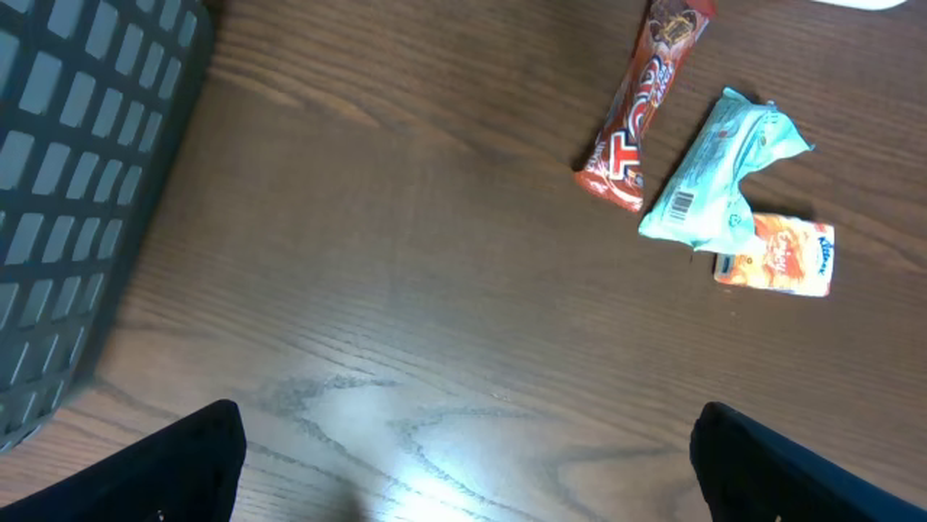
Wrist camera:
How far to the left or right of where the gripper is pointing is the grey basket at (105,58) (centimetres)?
left 18.5 centimetres

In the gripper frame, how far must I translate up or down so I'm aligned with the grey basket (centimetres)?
up 6.1 centimetres

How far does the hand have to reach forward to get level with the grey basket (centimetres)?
18.8 centimetres

